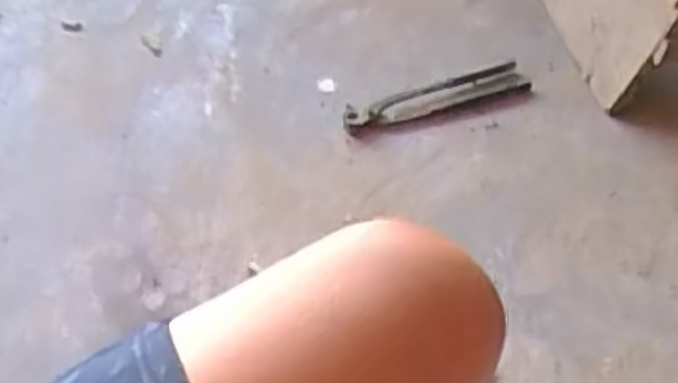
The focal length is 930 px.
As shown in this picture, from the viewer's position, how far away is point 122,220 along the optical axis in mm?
962

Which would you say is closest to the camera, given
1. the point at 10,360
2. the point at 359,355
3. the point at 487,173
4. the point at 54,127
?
the point at 359,355

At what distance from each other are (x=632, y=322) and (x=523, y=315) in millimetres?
102

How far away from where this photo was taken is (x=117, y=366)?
44.4 cm

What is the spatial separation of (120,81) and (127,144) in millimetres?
124

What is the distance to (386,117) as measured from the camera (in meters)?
1.05

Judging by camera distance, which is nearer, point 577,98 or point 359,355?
point 359,355

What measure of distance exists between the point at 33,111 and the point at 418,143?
458 millimetres

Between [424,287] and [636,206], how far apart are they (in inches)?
22.73

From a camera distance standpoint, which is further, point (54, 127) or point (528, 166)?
point (54, 127)

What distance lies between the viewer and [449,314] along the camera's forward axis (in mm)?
443

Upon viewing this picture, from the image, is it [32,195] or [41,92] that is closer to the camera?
[32,195]

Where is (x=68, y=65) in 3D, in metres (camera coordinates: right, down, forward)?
(-0.337, -0.157, 1.171)

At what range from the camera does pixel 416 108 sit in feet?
3.47

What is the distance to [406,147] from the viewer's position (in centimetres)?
100.6

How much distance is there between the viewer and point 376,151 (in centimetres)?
101.4

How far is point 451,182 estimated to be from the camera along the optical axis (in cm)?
98.8

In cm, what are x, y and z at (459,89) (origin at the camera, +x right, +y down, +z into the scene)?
(13.6, -11.6, 105.6)

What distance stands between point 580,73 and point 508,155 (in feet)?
0.50

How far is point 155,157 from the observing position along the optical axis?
103.4 centimetres

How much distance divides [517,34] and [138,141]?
0.46m

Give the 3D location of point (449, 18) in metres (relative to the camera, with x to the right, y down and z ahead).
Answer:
(0.137, -0.214, 1.150)

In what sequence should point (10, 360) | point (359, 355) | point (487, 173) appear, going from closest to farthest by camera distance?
point (359, 355), point (10, 360), point (487, 173)
